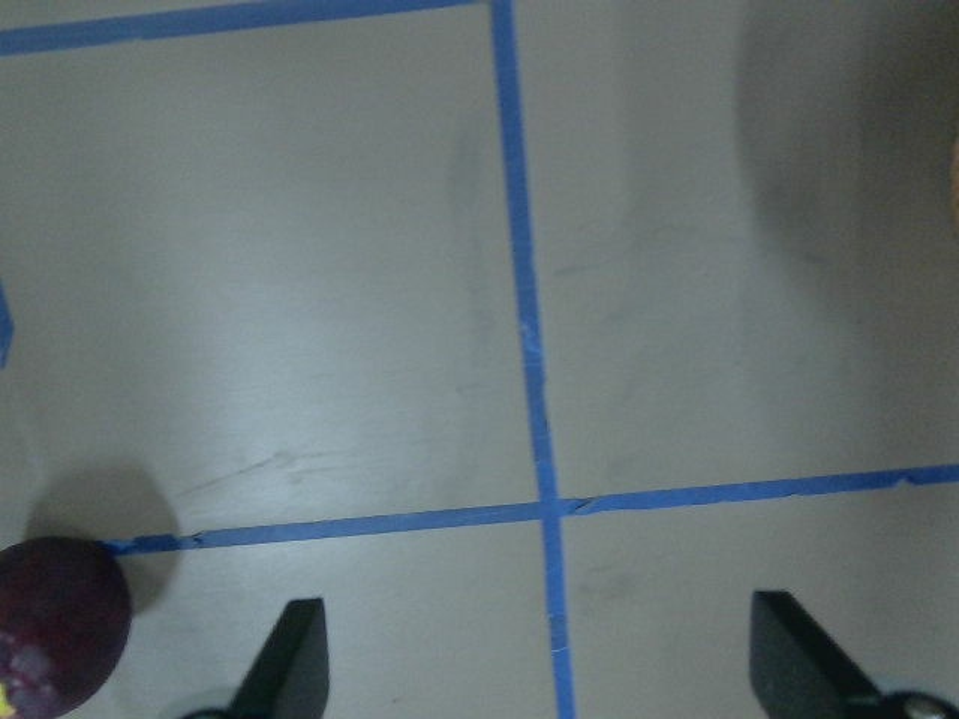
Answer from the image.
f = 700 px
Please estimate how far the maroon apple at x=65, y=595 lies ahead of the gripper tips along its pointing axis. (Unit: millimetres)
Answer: 145
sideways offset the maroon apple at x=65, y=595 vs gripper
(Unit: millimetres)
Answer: left: 200
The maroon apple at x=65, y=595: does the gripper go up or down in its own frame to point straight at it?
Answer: down
